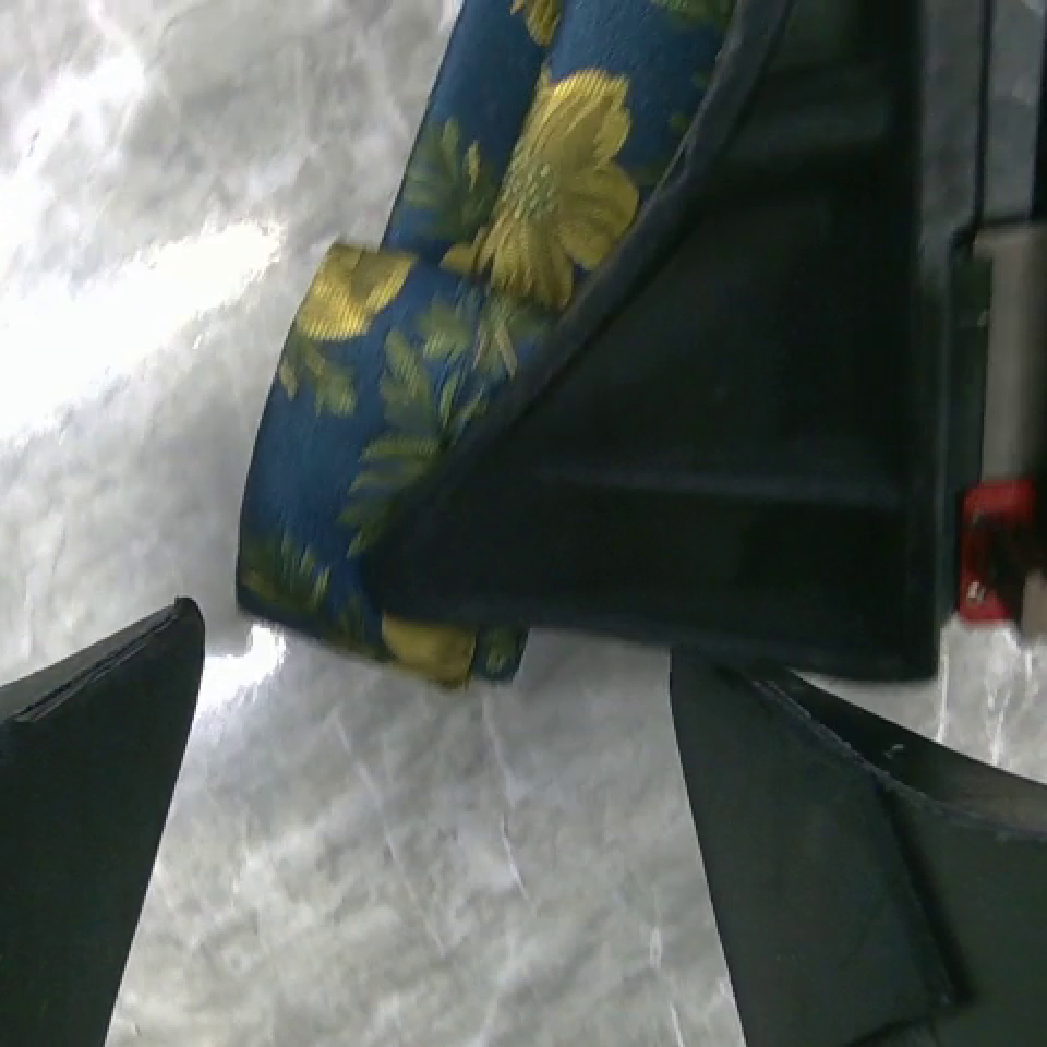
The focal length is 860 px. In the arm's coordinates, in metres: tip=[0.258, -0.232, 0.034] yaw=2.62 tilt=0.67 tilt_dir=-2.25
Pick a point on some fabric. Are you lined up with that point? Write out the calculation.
Fabric: at (566, 99)
Spot straight below the gripper: (426, 591)
Offset right in the picture ≈ 0.022 m
Offset up in the picture ≈ 0.088 m
Picture right, in the arm's axes = (cos(yaw), sin(yaw)) = (cos(2.62), sin(2.62)) = (-0.867, 0.498)
Picture up, in the arm's axes = (-sin(yaw), cos(yaw)) = (-0.498, -0.867)
Move = offset right × picture right + offset up × picture up = 0.022 × (-0.867, 0.498) + 0.088 × (-0.498, -0.867) = (-0.063, -0.065) m
Goal = tip + move = (0.258, -0.232) + (-0.063, -0.065) = (0.195, -0.297) m
Distance to move = √((-0.063)² + (-0.065)²) = 0.091 m
Lined up (within 0.02 m)? 0.091 ≥ 0.02, so no
